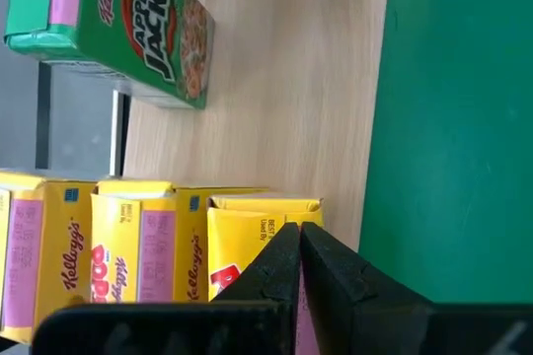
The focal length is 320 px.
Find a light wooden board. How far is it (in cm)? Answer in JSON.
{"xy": [278, 136], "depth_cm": 23.5}
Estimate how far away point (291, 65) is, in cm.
23.3
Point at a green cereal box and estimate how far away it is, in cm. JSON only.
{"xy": [135, 42], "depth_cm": 16.8}
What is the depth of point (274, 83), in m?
0.24
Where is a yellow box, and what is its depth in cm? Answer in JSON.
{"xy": [247, 217], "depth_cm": 11.6}
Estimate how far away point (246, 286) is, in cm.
6.4
